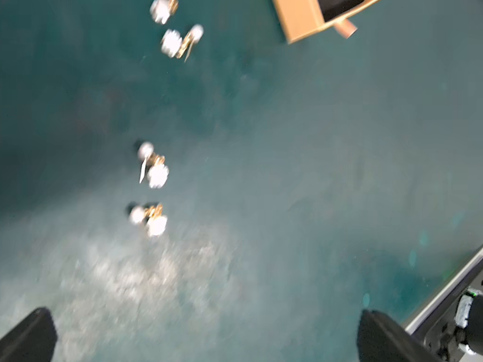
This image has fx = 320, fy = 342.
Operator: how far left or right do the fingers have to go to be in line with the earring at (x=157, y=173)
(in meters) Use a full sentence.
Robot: With respect to the gripper tips, the lateral displacement of the earring at (x=157, y=173) is 0.030 m left.
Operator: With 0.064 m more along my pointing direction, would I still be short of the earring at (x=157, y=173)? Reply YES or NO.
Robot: YES
